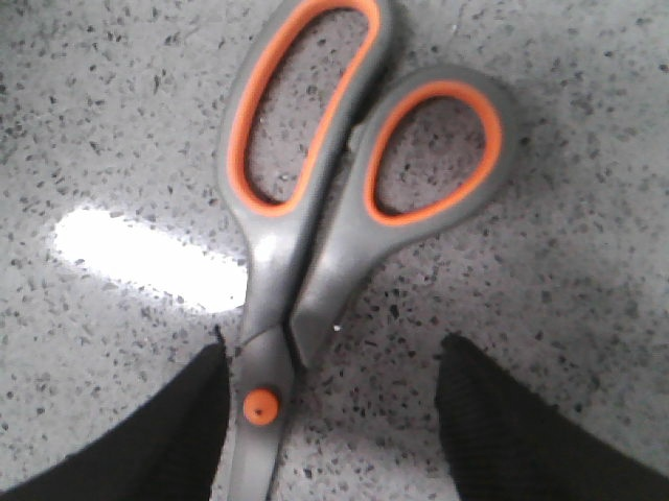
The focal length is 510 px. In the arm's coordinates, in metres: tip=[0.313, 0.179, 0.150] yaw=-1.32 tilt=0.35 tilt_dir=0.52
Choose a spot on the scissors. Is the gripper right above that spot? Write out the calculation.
Scissors: at (298, 294)
Going straight down, the gripper lands at: (352, 342)
Gap right in the picture ≈ -0.013 m
Gap up in the picture ≈ 0.016 m
Picture right, in the arm's axes = (cos(yaw), sin(yaw)) = (cos(-1.32), sin(-1.32)) = (0.248, -0.969)
Picture up, in the arm's axes = (-sin(yaw), cos(yaw)) = (0.969, 0.248)
Move = gap right × picture right + gap up × picture up = -0.013 × (0.248, -0.969) + 0.016 × (0.969, 0.248) = (0.012, 0.017) m
New position = tip + move = (0.313, 0.179) + (0.012, 0.017) = (0.325, 0.196) m
Length of the move = √(0.012² + 0.017²) = 0.021 m
Lined up (within 0.02 m)? 0.021 ≥ 0.02, so no
